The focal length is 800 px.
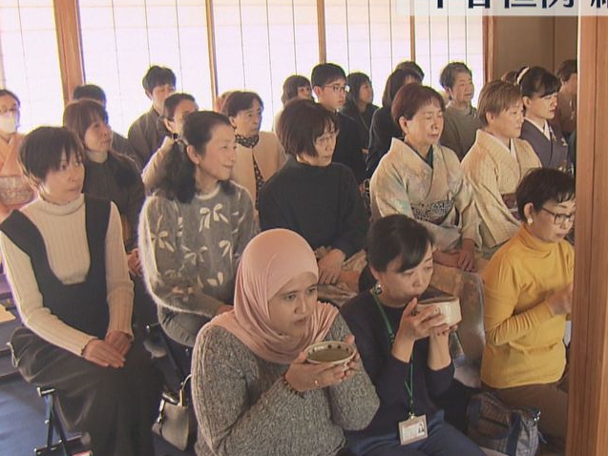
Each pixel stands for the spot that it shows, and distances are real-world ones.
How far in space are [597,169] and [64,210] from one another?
1.95 metres

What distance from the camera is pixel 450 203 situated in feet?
12.5

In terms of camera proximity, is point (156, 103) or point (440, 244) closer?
point (440, 244)

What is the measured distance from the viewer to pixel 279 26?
668 centimetres

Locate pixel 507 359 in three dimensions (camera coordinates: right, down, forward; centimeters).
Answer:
(78, 50, 298)

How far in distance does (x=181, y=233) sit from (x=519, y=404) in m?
1.50

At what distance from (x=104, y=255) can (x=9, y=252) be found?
35cm

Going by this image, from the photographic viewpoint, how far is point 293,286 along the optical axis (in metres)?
2.15

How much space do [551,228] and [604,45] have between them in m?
0.95

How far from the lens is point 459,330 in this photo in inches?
136

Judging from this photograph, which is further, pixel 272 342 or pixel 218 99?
pixel 218 99

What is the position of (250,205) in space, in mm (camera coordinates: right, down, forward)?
(-224, -95, 3435)

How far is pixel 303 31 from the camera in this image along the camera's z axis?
6852mm

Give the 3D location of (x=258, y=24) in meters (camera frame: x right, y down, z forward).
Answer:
(-0.36, -1.65, 6.55)

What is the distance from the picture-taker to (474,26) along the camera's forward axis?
8.06 metres

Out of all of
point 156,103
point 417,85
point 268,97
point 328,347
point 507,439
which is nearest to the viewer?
point 328,347

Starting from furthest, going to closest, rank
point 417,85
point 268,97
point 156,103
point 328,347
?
point 268,97 > point 156,103 > point 417,85 > point 328,347

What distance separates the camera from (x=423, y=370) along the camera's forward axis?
2.63 meters

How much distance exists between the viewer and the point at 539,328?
9.65 ft

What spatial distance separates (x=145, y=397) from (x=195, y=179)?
88 cm

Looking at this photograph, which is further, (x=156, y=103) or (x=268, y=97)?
(x=268, y=97)

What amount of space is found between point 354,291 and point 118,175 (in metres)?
1.53

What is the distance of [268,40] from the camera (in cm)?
661
